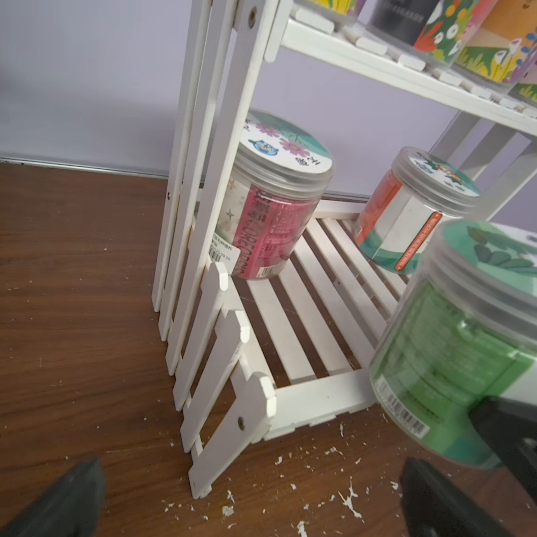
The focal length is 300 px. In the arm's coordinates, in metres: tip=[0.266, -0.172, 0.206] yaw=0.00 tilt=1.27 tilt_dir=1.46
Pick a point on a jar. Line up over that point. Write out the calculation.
Jar: at (513, 337)
Going straight down, the gripper lands: below the picture
Error right in the picture ~ 0.092 m
Error up in the picture ~ 0.037 m
Picture right, in the arm's axes = (cos(yaw), sin(yaw)) = (cos(0.00), sin(0.00)) = (1.000, 0.000)
Picture up, in the arm's axes = (-sin(yaw), cos(yaw)) = (0.000, 1.000)
Move = error right * picture right + error up * picture up = 0.092 * (1.000, 0.000) + 0.037 * (0.000, 1.000) = (0.092, 0.037) m
Target = tip + move = (0.266, -0.172) + (0.092, 0.037) = (0.358, -0.135) m
Distance to move = sqrt(0.092**2 + 0.037**2) = 0.099 m
Lined up already (within 0.02 m)? 0.099 >= 0.02, so no
